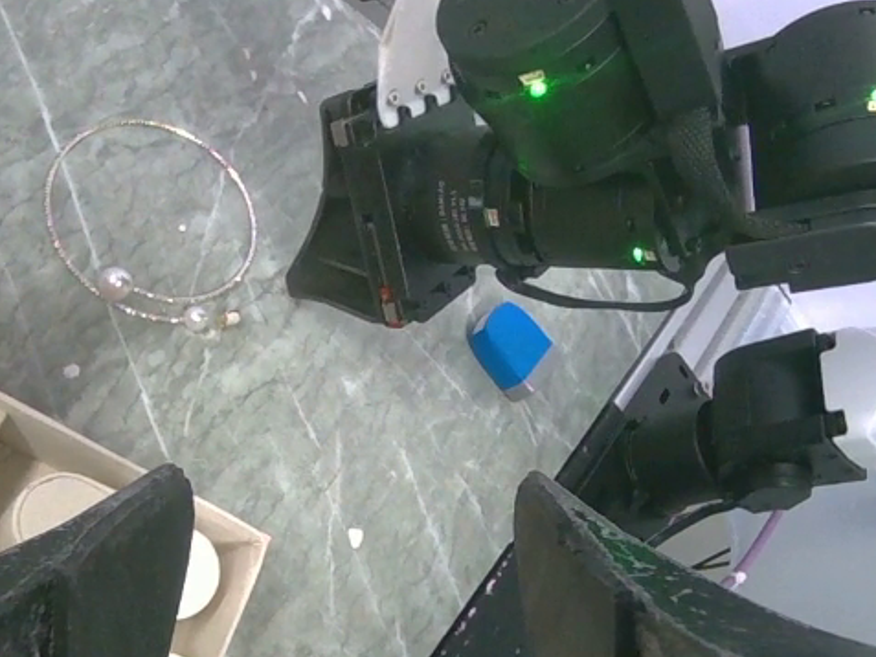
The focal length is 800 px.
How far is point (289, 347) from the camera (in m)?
0.42
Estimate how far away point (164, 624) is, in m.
0.13
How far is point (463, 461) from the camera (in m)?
0.46
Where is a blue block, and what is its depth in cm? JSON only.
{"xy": [513, 342], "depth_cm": 48.1}
